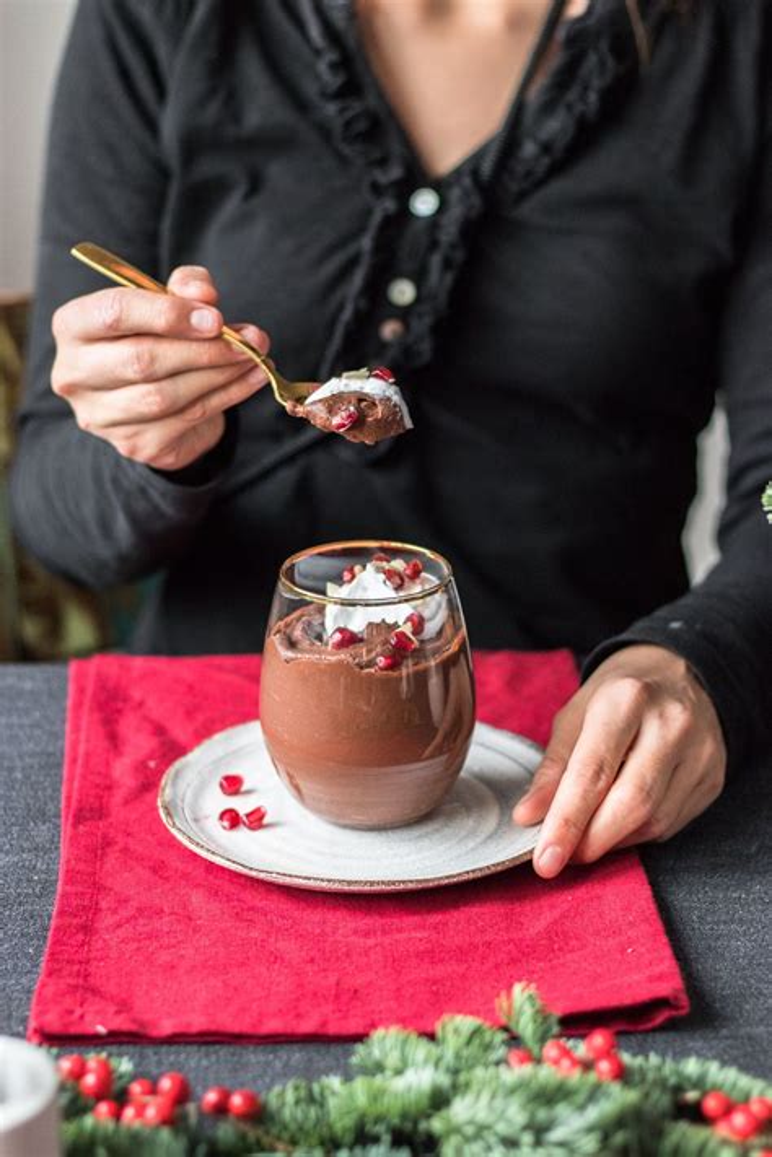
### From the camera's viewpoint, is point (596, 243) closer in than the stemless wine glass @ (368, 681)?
No

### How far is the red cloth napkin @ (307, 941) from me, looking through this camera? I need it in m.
~0.865 m

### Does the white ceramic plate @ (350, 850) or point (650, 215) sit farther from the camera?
Point (650, 215)

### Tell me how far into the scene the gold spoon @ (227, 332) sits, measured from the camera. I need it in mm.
~995 mm

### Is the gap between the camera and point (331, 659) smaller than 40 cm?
No

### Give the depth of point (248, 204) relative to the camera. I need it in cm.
~125.9 cm

